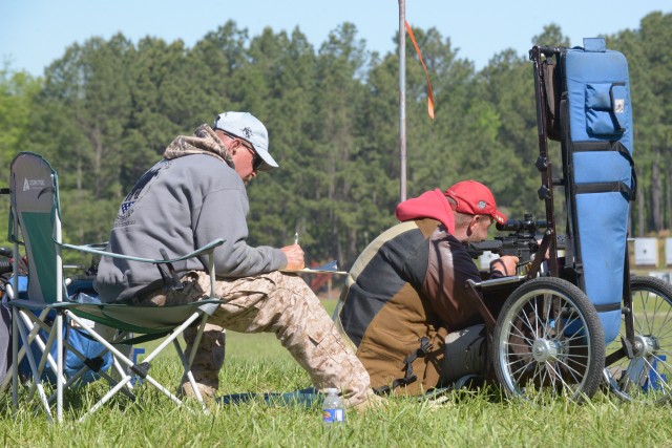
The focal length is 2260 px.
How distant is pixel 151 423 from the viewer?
26.9 feet

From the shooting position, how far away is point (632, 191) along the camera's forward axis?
32.0ft

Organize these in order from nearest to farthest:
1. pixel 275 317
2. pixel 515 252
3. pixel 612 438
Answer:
pixel 612 438, pixel 275 317, pixel 515 252

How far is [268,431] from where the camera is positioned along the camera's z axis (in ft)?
26.0

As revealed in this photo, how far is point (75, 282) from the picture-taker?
11.0m

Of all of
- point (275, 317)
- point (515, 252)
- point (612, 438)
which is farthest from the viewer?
point (515, 252)

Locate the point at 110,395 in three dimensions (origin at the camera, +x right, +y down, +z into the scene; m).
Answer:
(-0.85, 0.65, 8.54)

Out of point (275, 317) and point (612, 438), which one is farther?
point (275, 317)

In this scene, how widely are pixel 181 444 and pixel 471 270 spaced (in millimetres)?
2762

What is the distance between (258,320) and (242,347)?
37.2 m

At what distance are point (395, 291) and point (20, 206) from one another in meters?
1.81

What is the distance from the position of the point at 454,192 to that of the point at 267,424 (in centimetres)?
314

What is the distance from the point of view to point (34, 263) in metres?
9.54

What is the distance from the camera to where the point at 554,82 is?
9.75 m

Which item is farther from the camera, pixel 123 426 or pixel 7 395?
pixel 7 395

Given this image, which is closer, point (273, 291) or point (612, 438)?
point (612, 438)

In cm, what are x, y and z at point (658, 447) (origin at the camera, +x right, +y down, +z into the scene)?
(107, 74, 751)

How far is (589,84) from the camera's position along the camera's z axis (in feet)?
31.3

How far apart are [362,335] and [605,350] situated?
1.73m

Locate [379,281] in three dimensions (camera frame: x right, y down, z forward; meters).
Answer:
(0.20, 0.27, 10.46)

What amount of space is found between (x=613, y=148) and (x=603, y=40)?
78 centimetres

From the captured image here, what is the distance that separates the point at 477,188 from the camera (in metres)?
11.2

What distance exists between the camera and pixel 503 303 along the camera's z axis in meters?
10.3
